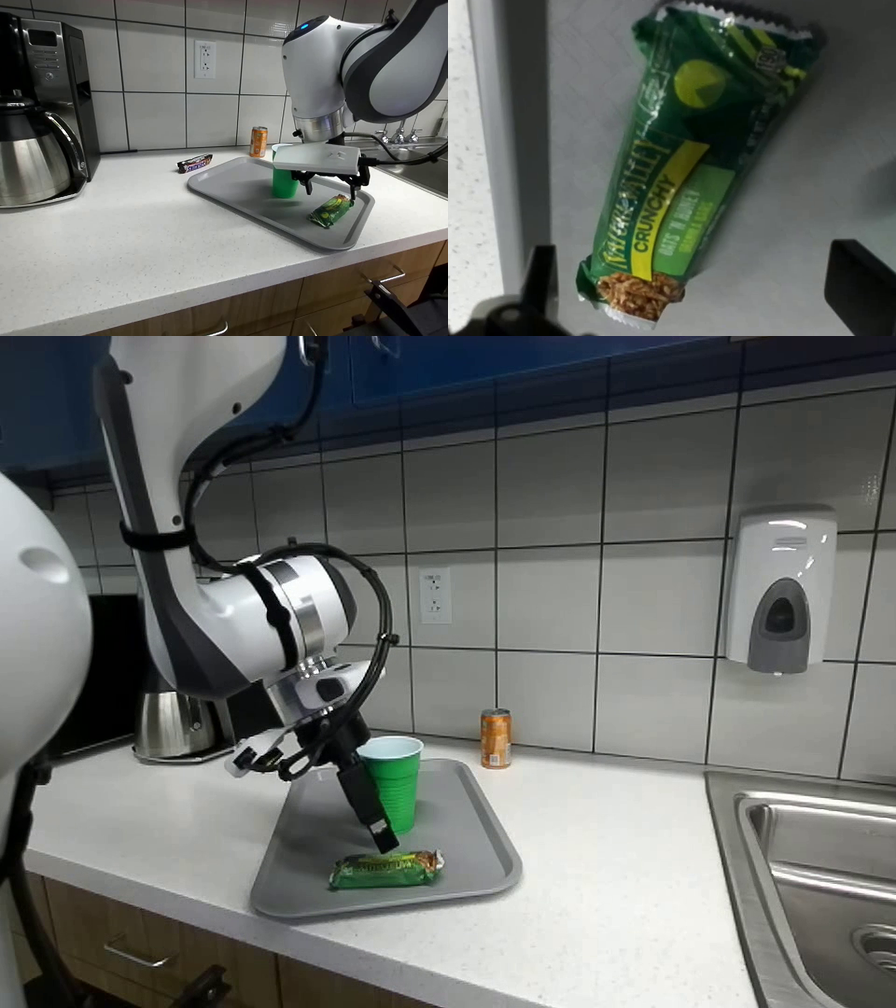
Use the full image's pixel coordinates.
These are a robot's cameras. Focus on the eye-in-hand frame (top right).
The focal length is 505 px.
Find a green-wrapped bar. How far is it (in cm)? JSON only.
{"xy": [665, 162], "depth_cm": 16.0}
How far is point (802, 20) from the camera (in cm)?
14.9
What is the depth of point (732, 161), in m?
0.156
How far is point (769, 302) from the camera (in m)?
0.233
